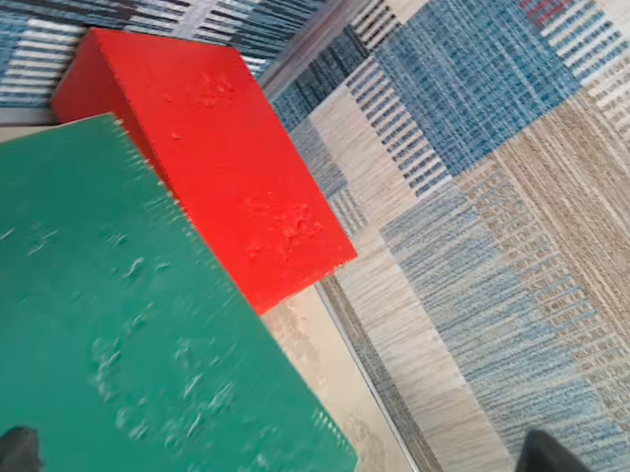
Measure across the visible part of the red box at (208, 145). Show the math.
True size ≈ 36.9 cm
Opposite edges: (91, 30), (335, 268)
Size in the image = √((335 - 91)² + (268 - 30)²) = 341 px
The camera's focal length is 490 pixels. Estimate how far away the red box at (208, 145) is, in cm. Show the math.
Depth = focal length · true size / size in the image = 490 · 36.9 / 341 = 53.0 cm
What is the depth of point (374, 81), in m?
0.756
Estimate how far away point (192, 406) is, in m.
0.235
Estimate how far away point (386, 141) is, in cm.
75.4
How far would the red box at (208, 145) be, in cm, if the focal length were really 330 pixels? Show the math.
Depth = focal length · true size / size in the image = 330 · 36.9 / 341 = 35.7 cm
